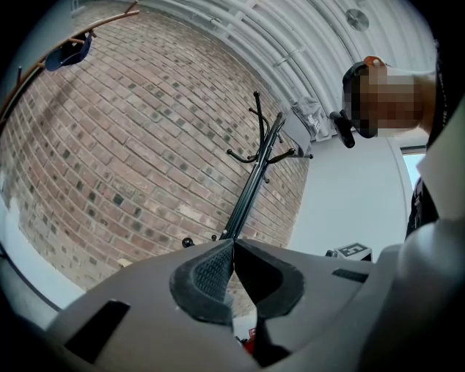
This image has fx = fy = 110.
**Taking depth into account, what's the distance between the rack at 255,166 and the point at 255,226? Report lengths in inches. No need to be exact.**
21in

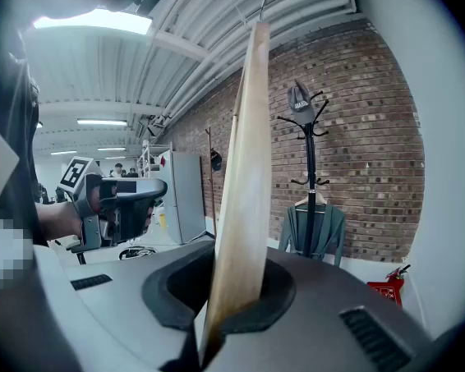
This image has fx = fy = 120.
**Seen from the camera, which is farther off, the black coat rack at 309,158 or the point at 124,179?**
The black coat rack at 309,158

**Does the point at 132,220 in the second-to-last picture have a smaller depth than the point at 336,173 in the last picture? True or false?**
True

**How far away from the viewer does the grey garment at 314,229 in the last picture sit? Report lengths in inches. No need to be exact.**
33in

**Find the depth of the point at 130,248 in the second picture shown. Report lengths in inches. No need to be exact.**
43in

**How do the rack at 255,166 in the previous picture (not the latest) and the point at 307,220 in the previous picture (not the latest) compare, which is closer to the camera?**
The rack at 255,166 in the previous picture (not the latest)

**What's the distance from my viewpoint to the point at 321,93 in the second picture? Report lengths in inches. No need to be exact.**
26in

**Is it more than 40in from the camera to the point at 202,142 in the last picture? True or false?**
True

